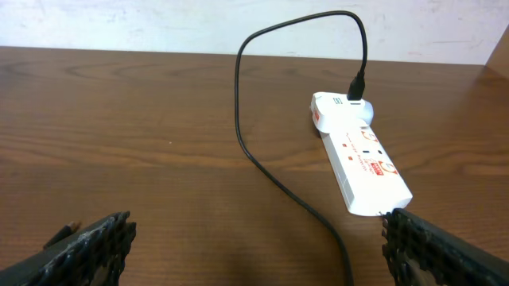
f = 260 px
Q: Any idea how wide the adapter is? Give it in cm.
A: Approximately 5.8 cm
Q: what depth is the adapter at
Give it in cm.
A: Approximately 23.8 cm
